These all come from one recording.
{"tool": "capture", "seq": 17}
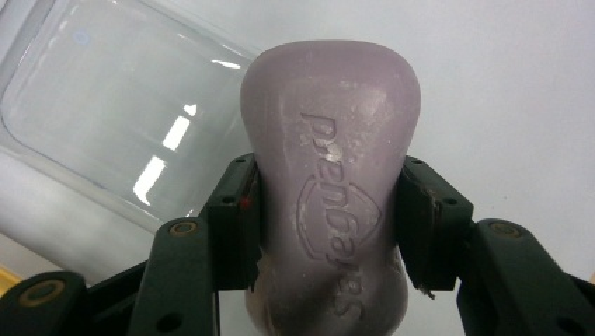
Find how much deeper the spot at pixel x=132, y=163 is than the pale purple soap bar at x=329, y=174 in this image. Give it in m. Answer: The additional distance from the camera to the spot at pixel x=132, y=163, beyond the pale purple soap bar at x=329, y=174, is 0.076 metres.
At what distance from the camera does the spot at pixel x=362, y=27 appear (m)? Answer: Relative to the camera, the spot at pixel x=362, y=27 sits at a depth of 0.156 metres.
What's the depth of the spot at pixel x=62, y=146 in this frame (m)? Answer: Along the camera's viewing axis, the spot at pixel x=62, y=146 is 0.154 metres out.
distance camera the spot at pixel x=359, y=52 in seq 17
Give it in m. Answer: Seen from the camera, the spot at pixel x=359, y=52 in seq 17 lies at a depth of 0.079 metres.
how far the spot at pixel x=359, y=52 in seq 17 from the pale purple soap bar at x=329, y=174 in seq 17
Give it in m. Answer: The spot at pixel x=359, y=52 in seq 17 and the pale purple soap bar at x=329, y=174 in seq 17 are 0.033 metres apart.
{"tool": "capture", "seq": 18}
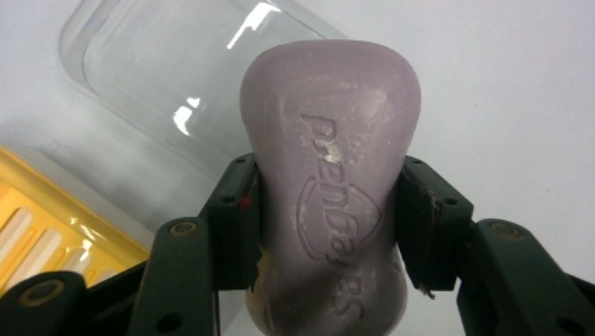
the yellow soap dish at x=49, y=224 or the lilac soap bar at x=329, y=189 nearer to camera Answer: Of the yellow soap dish at x=49, y=224 and the lilac soap bar at x=329, y=189, the one in front from the camera's view is the lilac soap bar.
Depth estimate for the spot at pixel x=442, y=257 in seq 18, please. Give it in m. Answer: Relative to the camera, the spot at pixel x=442, y=257 in seq 18 sits at a depth of 0.074 metres.
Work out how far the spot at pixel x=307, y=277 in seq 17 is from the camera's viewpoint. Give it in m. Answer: The picture puts the spot at pixel x=307, y=277 in seq 17 at a depth of 0.081 metres.
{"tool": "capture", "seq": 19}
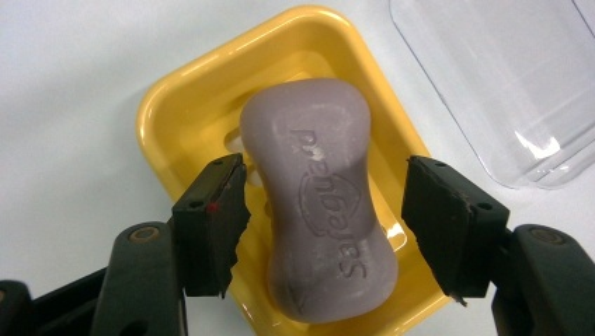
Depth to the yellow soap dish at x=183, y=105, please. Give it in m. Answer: Along the camera's viewing axis, the yellow soap dish at x=183, y=105 is 0.119 metres out.
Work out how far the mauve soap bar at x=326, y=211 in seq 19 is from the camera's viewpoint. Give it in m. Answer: Along the camera's viewing axis, the mauve soap bar at x=326, y=211 in seq 19 is 0.081 metres out.
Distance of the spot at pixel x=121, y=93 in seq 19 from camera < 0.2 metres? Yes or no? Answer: Yes
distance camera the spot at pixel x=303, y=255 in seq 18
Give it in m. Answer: The distance between the camera and the spot at pixel x=303, y=255 in seq 18 comes out to 0.081 metres.
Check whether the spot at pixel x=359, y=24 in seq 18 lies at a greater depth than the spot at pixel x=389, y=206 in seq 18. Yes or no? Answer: Yes
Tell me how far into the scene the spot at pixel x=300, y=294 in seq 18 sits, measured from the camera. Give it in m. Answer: The depth of the spot at pixel x=300, y=294 in seq 18 is 0.082 metres.
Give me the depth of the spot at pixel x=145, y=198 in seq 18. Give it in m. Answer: The z-distance from the camera to the spot at pixel x=145, y=198 in seq 18 is 0.159 metres.
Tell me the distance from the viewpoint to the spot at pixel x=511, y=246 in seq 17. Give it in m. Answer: Seen from the camera, the spot at pixel x=511, y=246 in seq 17 lies at a depth of 0.063 metres.
